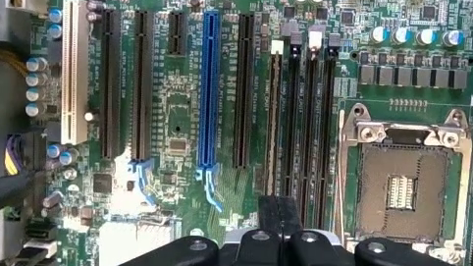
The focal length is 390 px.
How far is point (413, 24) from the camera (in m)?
0.220
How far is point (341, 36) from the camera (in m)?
0.207
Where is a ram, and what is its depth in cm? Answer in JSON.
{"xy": [275, 123], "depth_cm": 22.8}
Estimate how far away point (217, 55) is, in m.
0.225
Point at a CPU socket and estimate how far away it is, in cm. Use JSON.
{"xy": [404, 186], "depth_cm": 22.6}
